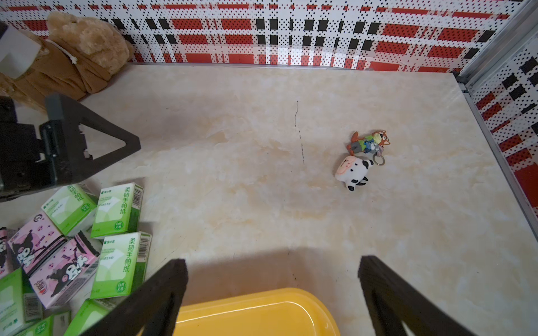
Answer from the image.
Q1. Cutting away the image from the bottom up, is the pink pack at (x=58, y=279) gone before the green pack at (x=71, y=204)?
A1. yes

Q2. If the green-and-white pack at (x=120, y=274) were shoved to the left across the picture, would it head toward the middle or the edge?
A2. the edge

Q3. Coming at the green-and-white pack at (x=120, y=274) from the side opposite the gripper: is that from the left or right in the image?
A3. left

